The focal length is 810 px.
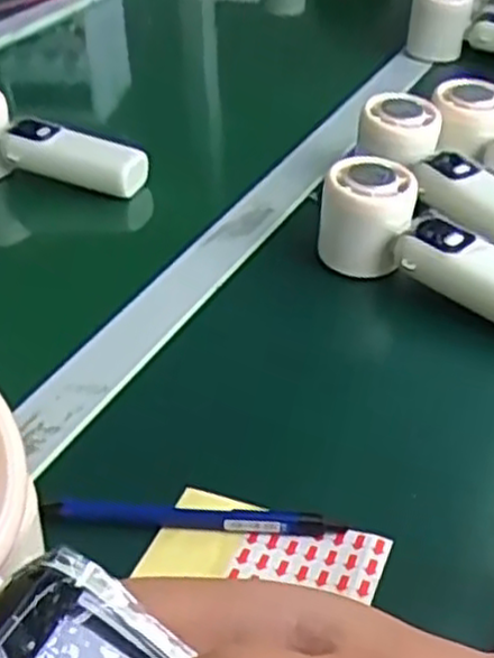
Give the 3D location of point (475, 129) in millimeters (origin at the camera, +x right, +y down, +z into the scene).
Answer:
(162, -136, 606)

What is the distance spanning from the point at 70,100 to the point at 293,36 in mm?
329

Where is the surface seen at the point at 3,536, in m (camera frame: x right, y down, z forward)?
(-0.041, 0.035, 0.133)

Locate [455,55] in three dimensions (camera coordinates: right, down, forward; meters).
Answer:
(0.217, -0.274, 0.904)

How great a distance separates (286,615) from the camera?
0.537 feet

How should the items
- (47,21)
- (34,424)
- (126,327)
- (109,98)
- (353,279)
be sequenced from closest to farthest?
(34,424) → (126,327) → (353,279) → (47,21) → (109,98)

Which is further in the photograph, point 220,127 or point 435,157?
point 220,127

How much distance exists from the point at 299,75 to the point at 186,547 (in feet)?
3.55

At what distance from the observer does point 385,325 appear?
0.56 m

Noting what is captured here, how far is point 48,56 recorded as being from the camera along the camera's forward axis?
3.651 feet

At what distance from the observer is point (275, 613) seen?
0.17 meters

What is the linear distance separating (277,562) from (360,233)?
23.7 centimetres

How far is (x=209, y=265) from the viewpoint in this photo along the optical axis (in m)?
0.53

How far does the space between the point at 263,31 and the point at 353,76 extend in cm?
16.0

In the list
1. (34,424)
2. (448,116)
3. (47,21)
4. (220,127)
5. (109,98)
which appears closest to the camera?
(34,424)

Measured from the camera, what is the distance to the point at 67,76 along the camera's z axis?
1.14 metres

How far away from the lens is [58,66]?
1123mm

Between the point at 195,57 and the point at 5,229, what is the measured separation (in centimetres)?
70.3

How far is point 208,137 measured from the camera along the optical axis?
1430 mm

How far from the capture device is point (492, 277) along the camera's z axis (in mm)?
468

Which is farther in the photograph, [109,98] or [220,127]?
[220,127]

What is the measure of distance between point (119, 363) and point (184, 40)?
92.6 centimetres

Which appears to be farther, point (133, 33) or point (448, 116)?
point (133, 33)
